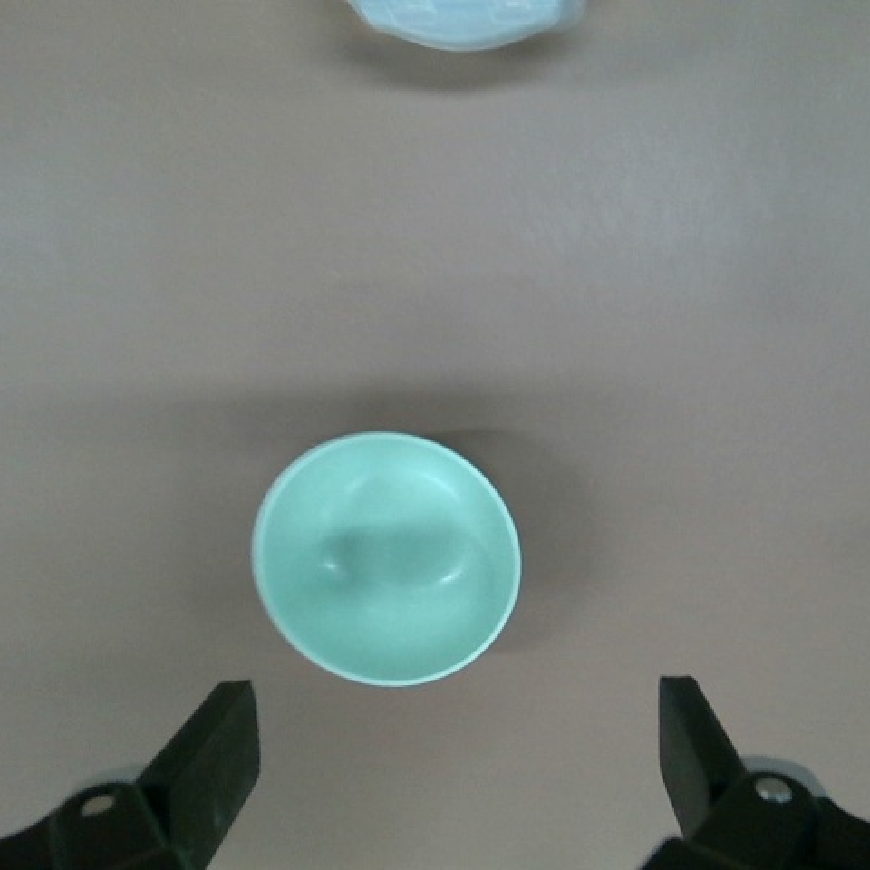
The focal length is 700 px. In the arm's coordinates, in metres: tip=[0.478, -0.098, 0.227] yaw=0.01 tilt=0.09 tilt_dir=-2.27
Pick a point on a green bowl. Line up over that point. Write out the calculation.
Green bowl: at (385, 553)
Where the gripper would land: (505, 468)
Offset right in the picture ≈ -0.068 m
Offset up in the picture ≈ -0.048 m
Picture right, in the arm's axes = (cos(yaw), sin(yaw)) = (cos(0.01), sin(0.01)) = (1.000, 0.010)
Picture up, in the arm's axes = (-sin(yaw), cos(yaw)) = (-0.010, 1.000)
Move = offset right × picture right + offset up × picture up = -0.068 × (1.000, 0.010) + (-0.048) × (-0.010, 1.000) = (-0.068, -0.049) m
Goal = tip + move = (0.478, -0.098) + (-0.068, -0.049) = (0.410, -0.147) m
Length of the move = √((-0.068)² + (-0.049)²) = 0.084 m
Already lined up (within 0.02 m)? 0.084 ≥ 0.02, so no
